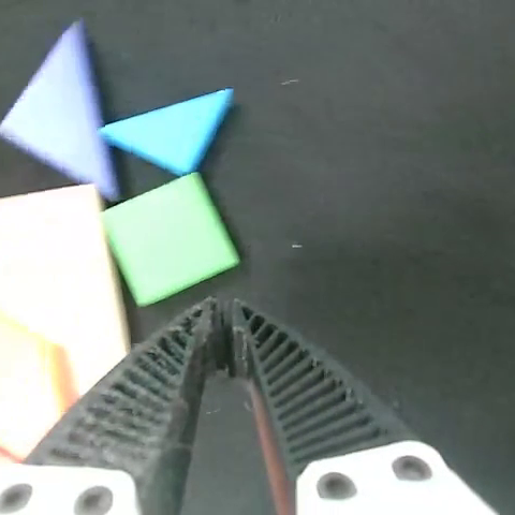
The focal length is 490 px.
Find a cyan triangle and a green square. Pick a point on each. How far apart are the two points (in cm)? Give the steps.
Cyan triangle: pixel (173, 130), depth ≈ 17.7 cm
Green square: pixel (168, 239), depth ≈ 17.0 cm
Offset in the image plane ≈ 4.0 cm
Depth offset = 17.7 - 17.0 = 0.7 cm
Distance = sqrt(offset in the image plane^2 + depth offset^2) = sqrt(4.0^2 + 0.7^2) = 4.1 cm
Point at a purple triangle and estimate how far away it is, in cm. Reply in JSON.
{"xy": [59, 106], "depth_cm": 17.8}
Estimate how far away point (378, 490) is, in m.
0.072
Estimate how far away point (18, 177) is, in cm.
18.0
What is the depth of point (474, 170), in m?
0.179
